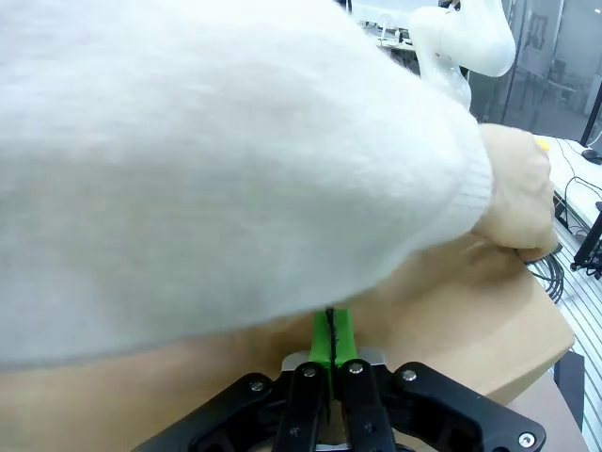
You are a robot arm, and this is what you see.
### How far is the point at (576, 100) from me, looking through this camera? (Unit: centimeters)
191.2 cm

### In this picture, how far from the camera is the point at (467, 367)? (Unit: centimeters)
15.0 cm

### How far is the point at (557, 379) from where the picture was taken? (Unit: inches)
14.4 in

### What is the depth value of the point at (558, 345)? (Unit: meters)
0.156 m

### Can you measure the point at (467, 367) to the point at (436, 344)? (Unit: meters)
0.021 m

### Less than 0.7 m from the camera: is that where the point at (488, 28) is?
yes

